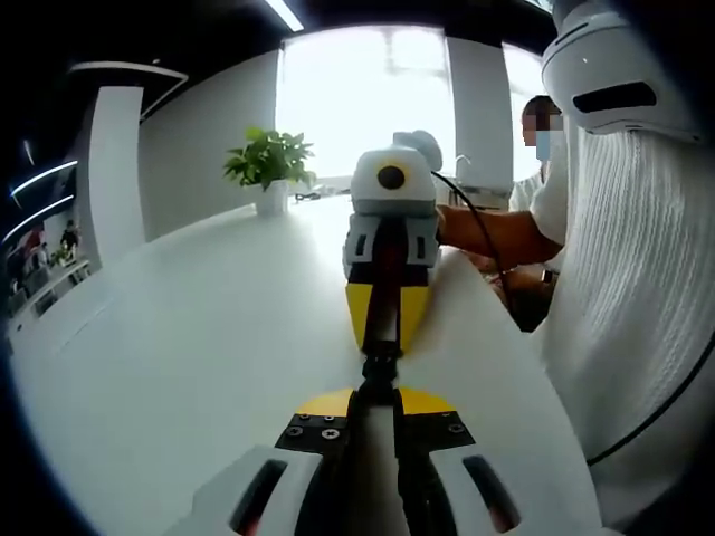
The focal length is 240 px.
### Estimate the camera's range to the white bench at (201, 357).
15.2 cm

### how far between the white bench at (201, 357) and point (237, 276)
16.9 cm

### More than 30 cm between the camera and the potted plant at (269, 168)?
yes

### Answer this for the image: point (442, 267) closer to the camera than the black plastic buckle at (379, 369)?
no

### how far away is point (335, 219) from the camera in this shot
62.1 cm

